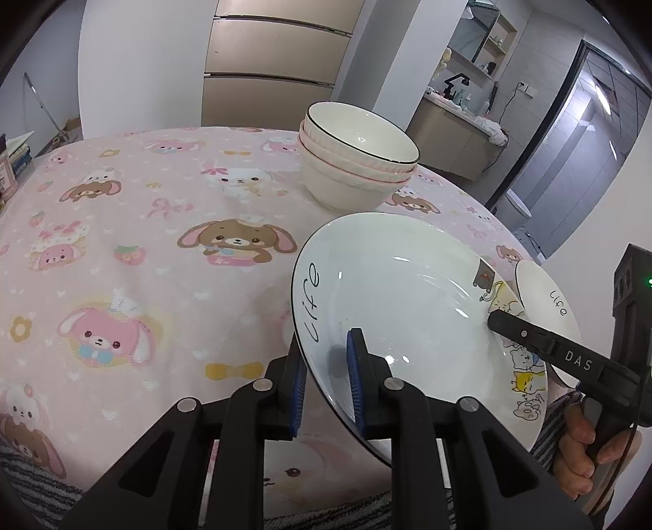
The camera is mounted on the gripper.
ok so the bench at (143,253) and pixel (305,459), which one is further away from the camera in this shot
the bench at (143,253)

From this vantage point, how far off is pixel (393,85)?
92.0 centimeters

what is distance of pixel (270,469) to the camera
10.5 centimeters

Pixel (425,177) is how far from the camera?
40.9 centimeters

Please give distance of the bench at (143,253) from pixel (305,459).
18.8 centimeters

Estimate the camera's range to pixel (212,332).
14.6 centimeters

